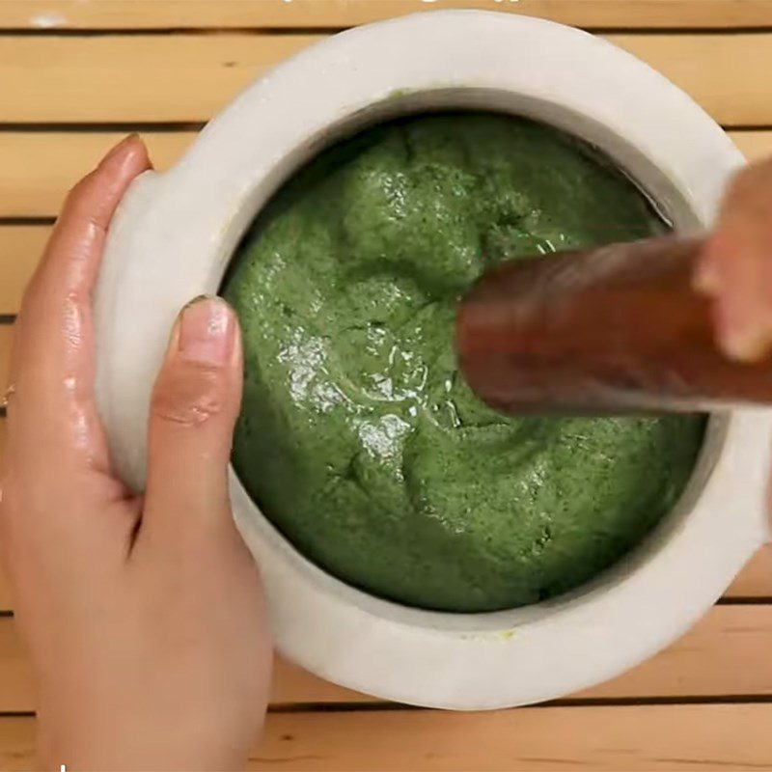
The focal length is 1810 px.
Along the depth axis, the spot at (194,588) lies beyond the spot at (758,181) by 13.4 cm.
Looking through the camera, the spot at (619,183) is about 47.2 cm away.
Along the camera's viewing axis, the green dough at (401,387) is 47.2 cm out.
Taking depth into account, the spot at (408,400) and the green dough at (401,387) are 0.4 cm apart.
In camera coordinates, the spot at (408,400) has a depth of 47.1 cm.
